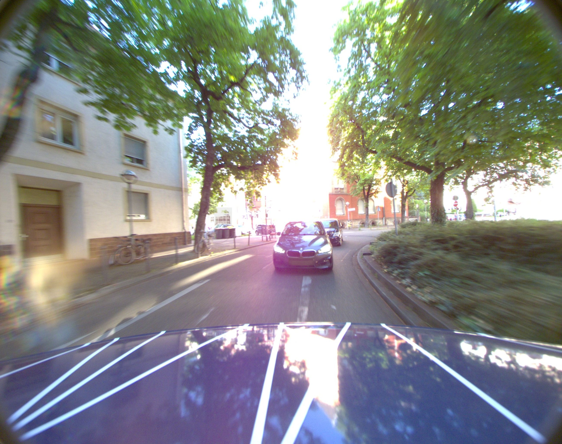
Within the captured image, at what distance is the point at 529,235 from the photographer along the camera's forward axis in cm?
448

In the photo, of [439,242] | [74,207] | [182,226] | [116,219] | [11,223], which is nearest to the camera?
[439,242]

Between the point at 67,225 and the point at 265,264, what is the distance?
8840 millimetres

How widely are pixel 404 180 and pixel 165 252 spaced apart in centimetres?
3123

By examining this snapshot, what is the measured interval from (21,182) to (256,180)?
35.7 ft

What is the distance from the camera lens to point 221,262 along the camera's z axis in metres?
8.46

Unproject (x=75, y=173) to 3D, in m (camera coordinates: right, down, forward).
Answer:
(-8.86, -2.16, 8.46)

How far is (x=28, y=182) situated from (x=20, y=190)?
629 millimetres

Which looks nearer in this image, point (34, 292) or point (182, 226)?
point (34, 292)

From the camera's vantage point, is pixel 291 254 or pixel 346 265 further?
pixel 346 265

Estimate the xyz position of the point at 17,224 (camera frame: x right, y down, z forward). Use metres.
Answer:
(-9.70, 0.01, 7.24)

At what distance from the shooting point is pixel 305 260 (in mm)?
5479

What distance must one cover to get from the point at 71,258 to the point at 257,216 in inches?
1553

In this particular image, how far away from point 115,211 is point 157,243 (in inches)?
108

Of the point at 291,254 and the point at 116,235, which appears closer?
the point at 291,254

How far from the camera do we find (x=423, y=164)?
7530 mm

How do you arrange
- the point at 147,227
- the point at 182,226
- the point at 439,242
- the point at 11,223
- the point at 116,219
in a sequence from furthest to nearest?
the point at 182,226, the point at 147,227, the point at 116,219, the point at 11,223, the point at 439,242

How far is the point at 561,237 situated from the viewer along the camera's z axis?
388 cm

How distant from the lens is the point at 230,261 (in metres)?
8.50

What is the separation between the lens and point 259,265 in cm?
758

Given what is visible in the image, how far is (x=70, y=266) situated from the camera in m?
8.19

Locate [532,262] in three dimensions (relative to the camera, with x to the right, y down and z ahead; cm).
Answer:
(508, 78, 401)

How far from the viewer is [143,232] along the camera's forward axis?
11.2 metres
